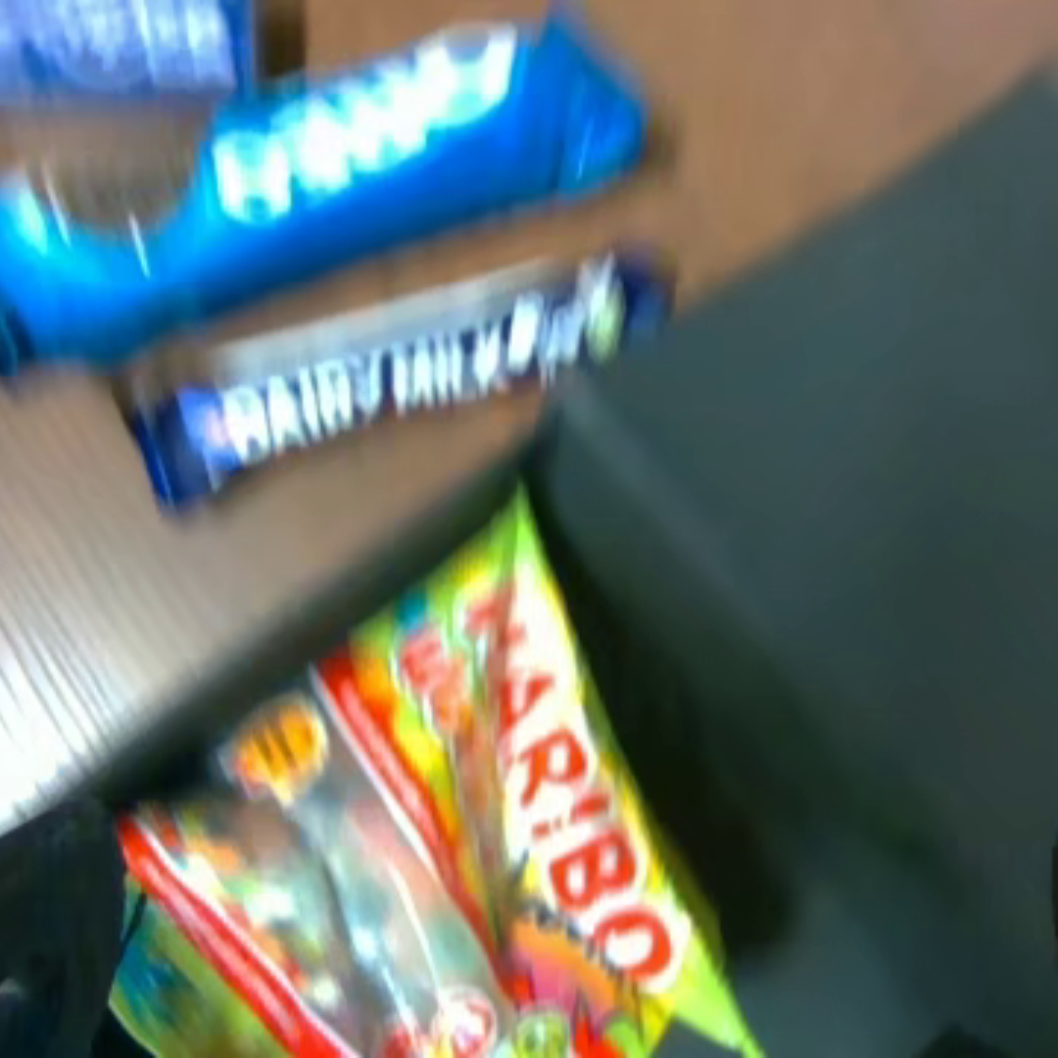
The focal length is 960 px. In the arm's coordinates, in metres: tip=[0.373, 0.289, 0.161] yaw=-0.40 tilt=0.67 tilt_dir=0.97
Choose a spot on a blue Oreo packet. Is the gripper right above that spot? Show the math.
Blue Oreo packet: pixel (486, 121)
Where the gripper would land: (481, 796)
Offset right in the image ≈ -0.005 m
Offset up in the image ≈ 0.175 m
Image right, in the arm's axes = (cos(yaw), sin(yaw)) = (cos(-0.40), sin(-0.40)) = (0.921, -0.389)
Image up, in the arm's axes = (-sin(yaw), cos(yaw)) = (0.389, 0.921)
Move = offset right × image right + offset up × image up = -0.005 × (0.921, -0.389) + 0.175 × (0.389, 0.921) = (0.063, 0.163) m
Target = tip + move = (0.373, 0.289) + (0.063, 0.163) = (0.436, 0.452) m
Length of the move = √(0.063² + 0.163²) = 0.175 m
Lined up (within 0.02 m)? 0.175 ≥ 0.02, so no
